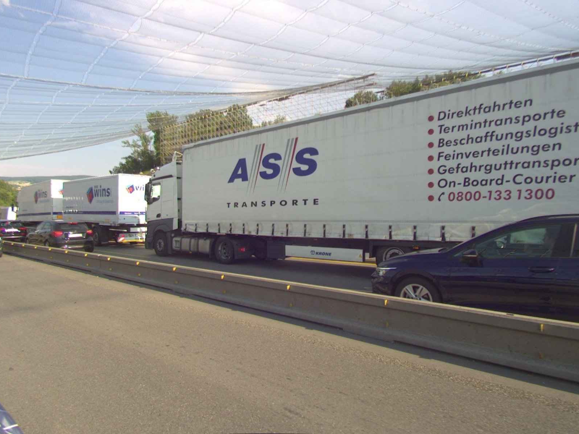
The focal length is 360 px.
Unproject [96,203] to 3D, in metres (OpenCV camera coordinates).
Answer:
(-10.21, -0.68, 18.46)

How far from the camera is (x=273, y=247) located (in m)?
12.1

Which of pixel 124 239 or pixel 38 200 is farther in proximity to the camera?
pixel 38 200

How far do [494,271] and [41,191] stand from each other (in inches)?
1086

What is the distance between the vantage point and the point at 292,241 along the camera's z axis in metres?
10.3

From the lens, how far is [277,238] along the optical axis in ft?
34.8

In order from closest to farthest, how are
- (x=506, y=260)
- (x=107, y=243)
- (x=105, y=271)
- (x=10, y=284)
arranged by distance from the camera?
(x=506, y=260) < (x=10, y=284) < (x=105, y=271) < (x=107, y=243)

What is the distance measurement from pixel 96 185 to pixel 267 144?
1244cm

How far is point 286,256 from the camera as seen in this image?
9.91 meters

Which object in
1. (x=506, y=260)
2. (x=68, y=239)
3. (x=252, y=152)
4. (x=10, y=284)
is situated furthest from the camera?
(x=68, y=239)

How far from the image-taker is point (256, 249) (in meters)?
11.9

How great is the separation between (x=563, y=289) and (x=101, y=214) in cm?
1879

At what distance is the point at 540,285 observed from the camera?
4.29 meters

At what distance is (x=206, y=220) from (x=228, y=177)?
5.52 feet

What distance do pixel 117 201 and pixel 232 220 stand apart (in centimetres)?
878

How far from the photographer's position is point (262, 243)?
11.4m

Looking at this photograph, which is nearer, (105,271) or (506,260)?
(506,260)

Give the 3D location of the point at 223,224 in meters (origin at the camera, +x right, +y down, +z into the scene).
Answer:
(-2.13, 0.23, 11.41)

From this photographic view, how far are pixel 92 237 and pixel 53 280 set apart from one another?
263 inches

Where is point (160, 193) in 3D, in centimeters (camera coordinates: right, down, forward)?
(-501, -90, 1374)

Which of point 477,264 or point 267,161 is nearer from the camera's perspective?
point 477,264

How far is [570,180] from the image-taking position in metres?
6.30

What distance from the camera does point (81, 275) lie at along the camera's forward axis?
9.34 metres
